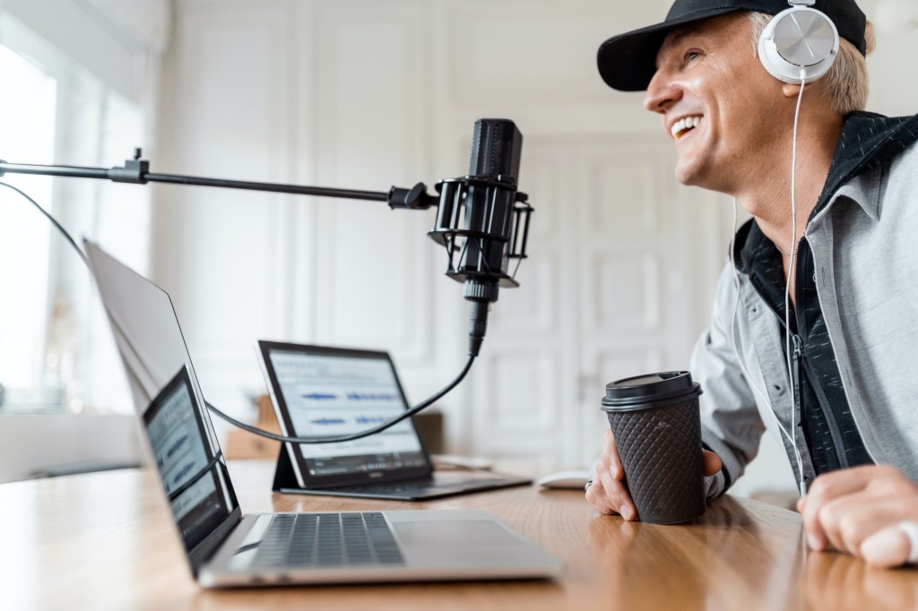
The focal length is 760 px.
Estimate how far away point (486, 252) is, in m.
0.759
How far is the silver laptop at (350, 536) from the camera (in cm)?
54.4
